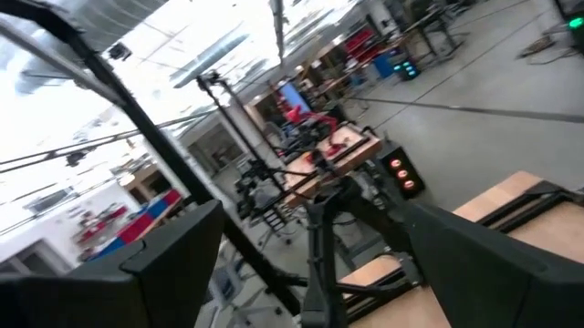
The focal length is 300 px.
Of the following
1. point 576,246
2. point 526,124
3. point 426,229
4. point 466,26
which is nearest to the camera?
point 426,229

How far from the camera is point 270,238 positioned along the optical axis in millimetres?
3792

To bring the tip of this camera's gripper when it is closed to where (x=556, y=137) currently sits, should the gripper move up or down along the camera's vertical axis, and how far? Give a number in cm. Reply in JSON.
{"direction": "up", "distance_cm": 20.7}

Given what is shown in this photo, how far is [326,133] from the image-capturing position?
2558 millimetres

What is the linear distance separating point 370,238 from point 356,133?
2.628 ft

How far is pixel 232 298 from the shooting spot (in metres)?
2.270

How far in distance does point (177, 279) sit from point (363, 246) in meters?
2.278

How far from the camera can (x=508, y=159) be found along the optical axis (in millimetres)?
2348

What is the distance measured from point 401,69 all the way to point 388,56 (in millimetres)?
404

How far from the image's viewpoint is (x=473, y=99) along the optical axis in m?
3.683

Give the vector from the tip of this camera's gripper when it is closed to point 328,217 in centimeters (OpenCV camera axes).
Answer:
(6.3, 8.9, 46.5)

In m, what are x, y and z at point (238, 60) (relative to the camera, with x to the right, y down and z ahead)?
(-0.885, -1.721, 5.017)

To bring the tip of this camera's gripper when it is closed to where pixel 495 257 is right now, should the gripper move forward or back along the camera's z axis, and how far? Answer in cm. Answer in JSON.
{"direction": "back", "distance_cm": 4.3}

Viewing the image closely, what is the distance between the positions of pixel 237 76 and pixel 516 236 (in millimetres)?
4879

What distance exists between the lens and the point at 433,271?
0.090 m

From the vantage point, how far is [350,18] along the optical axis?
17.055ft

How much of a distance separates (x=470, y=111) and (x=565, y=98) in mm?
962

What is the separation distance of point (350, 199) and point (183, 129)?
4.682 metres

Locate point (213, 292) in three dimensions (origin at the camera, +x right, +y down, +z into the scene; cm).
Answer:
(-57.5, 96.4, 218.2)

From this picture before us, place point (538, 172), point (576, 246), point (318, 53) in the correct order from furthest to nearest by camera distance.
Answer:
1. point (318, 53)
2. point (538, 172)
3. point (576, 246)

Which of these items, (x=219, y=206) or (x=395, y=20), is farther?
(x=395, y=20)

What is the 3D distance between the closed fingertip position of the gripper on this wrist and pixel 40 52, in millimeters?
658

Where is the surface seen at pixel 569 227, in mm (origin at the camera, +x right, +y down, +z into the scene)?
(621, 146, 654)

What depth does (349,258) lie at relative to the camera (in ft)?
7.147

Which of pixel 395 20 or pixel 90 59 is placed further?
pixel 395 20

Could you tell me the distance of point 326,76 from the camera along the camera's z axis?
5408 mm

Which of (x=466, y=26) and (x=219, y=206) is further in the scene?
(x=466, y=26)
